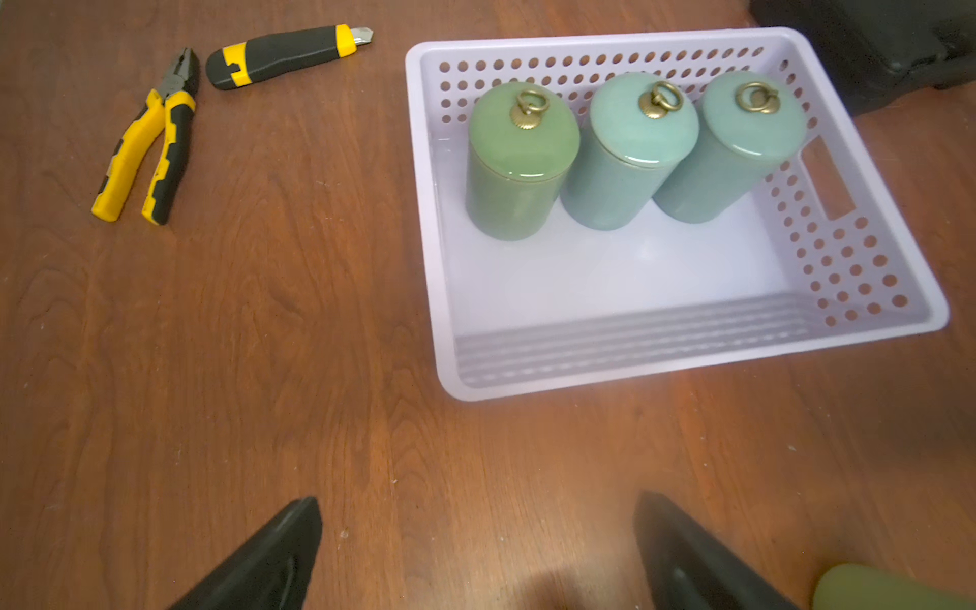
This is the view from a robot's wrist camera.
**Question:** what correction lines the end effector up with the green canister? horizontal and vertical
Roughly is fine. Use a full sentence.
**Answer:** To aim the arm at the green canister, jog it 3cm right and 7cm up.

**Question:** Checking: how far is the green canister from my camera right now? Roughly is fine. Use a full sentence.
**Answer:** The photo places the green canister at a depth of 23cm.

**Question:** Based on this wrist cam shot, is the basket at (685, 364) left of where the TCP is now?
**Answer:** nope

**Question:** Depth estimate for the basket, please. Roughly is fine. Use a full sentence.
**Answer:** The basket appears at a camera distance of 20cm.

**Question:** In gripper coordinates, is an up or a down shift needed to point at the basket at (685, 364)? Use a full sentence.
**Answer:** In the gripper's own frame, the vertical direction toward the basket at (685, 364) is down.

